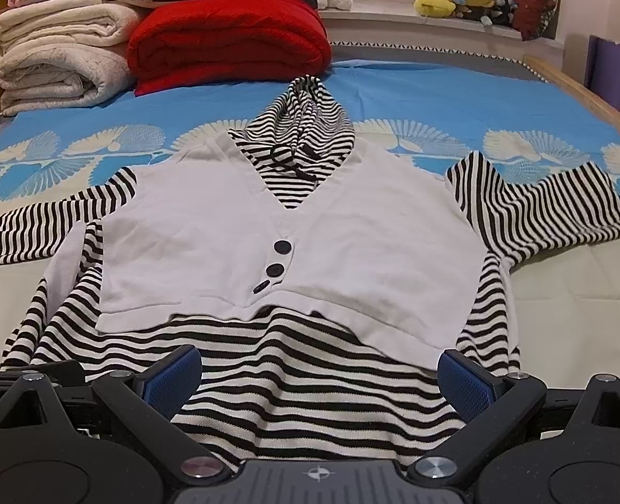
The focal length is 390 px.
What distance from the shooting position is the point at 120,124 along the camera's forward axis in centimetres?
88.9

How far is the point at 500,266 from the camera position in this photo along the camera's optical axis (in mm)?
432

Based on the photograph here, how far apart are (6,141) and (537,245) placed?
4.319ft

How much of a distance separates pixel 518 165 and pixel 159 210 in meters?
0.618

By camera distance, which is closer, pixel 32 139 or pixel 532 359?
pixel 532 359

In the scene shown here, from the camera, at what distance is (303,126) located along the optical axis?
2.479 ft

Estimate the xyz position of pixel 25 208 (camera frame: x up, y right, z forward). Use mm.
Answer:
(76, -486, 554)

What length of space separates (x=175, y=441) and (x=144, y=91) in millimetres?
1208

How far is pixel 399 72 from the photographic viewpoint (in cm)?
111.9

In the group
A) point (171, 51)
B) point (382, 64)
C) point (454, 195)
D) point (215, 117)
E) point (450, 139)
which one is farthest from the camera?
point (382, 64)

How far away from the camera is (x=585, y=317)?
376 millimetres

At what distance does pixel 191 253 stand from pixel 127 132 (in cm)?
53.5

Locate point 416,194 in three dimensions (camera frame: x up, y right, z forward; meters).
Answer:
(0.086, 0.157, 0.576)

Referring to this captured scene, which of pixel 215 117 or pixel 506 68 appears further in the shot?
pixel 506 68

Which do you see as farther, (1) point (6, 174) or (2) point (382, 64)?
(2) point (382, 64)

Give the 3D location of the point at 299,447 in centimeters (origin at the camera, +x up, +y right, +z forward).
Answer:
(-15.1, -0.9, 28.4)

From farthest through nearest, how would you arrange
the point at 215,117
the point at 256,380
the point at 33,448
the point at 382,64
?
the point at 382,64 > the point at 215,117 > the point at 256,380 > the point at 33,448

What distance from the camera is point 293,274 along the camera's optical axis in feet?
1.452

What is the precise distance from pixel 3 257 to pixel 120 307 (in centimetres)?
27.8

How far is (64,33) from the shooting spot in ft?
3.114

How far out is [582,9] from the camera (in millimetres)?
1138

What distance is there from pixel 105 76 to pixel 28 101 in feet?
1.212

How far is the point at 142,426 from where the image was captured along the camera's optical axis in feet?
0.223
